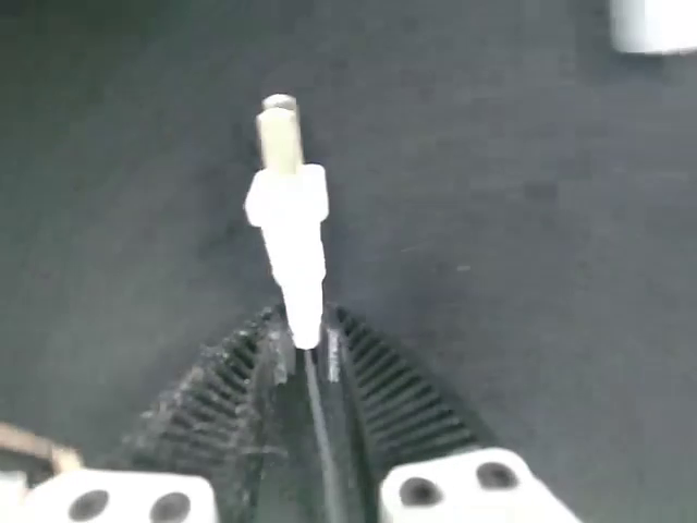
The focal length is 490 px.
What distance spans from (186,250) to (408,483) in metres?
0.072

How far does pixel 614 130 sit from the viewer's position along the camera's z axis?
129mm

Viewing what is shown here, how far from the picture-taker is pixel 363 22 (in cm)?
10.8

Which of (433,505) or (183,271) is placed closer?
(433,505)

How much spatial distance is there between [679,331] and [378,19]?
13.2 centimetres

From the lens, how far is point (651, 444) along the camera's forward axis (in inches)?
6.70

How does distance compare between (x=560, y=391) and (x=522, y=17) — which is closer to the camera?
(x=522, y=17)

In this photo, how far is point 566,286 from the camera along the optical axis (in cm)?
14.2

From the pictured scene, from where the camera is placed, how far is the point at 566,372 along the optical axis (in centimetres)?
15.2

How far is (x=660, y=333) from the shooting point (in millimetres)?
154

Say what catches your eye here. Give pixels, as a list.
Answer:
- white two-prong plug [289,218]

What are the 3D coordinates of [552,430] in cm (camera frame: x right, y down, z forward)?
(6.7, 5.7, 15.9)

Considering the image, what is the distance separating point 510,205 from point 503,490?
7.6cm

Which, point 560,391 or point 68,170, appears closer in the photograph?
point 68,170

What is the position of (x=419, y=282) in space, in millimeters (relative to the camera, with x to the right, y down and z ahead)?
(21, 8, 132)

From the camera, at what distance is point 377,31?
0.359 ft

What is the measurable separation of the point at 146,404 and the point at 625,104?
0.475ft

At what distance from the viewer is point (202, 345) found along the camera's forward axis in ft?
0.412
